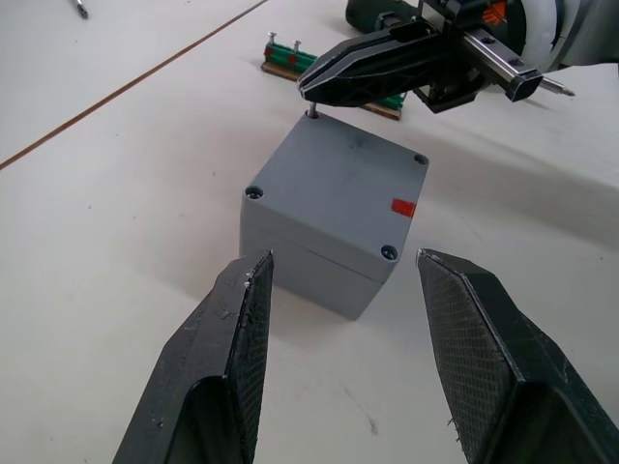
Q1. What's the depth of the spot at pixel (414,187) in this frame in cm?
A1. 18.4

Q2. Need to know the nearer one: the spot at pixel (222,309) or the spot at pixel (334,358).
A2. spot at pixel (222,309)

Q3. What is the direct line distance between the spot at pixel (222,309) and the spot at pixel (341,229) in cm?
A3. 9.6

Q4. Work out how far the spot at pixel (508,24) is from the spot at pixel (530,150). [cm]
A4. 15.4

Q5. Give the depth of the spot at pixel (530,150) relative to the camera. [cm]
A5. 32.7

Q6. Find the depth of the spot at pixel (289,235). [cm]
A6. 16.5

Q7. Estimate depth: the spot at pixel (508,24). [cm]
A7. 20.5

